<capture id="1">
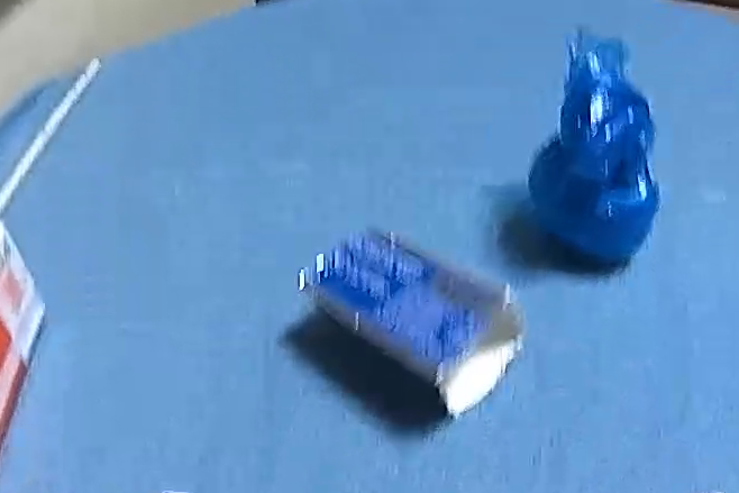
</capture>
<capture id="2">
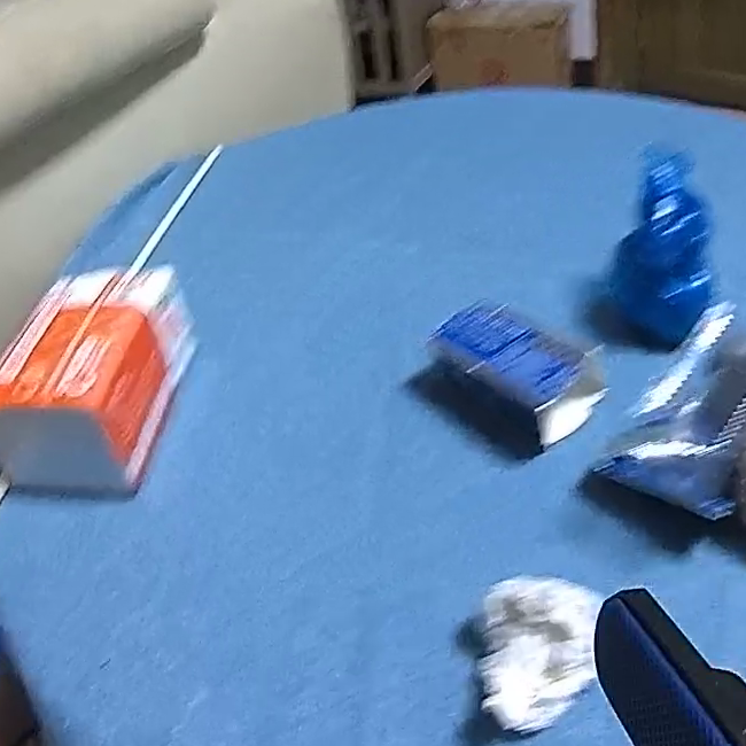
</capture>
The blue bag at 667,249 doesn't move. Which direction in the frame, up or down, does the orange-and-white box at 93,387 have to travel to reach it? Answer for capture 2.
Up

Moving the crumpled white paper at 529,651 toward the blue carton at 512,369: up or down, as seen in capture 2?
Up

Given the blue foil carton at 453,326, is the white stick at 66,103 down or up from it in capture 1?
Up

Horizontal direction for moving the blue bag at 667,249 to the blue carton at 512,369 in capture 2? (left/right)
Left

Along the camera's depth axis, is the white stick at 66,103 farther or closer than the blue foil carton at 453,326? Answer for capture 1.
Farther

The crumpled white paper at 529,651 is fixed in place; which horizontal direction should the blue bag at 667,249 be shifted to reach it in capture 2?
Left

